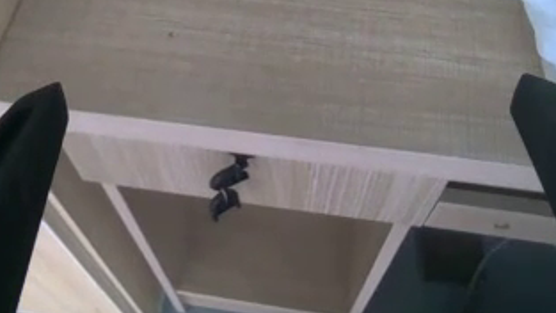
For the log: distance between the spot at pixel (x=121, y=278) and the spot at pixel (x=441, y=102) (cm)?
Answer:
About 48.7cm
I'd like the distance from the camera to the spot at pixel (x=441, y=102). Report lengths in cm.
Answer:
About 34.7cm
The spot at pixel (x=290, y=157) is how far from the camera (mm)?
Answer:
About 347mm
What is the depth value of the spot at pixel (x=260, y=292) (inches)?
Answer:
About 33.1in
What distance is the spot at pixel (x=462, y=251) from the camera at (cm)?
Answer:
About 98.8cm
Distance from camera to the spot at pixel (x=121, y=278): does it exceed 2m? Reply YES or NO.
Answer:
NO
